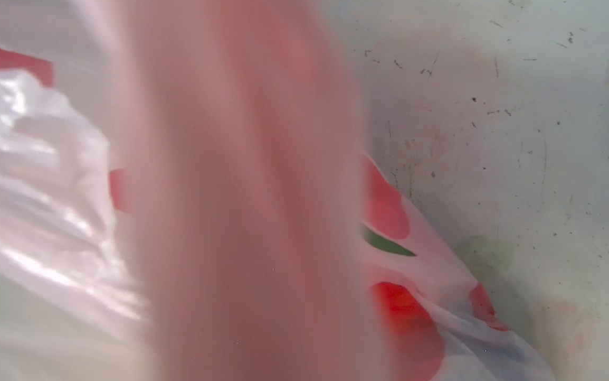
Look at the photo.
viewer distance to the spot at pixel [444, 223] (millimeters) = 267
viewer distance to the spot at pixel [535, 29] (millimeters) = 273
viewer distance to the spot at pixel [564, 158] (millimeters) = 249
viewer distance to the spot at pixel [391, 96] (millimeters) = 300
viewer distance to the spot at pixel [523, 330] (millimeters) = 239
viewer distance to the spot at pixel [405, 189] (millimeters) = 280
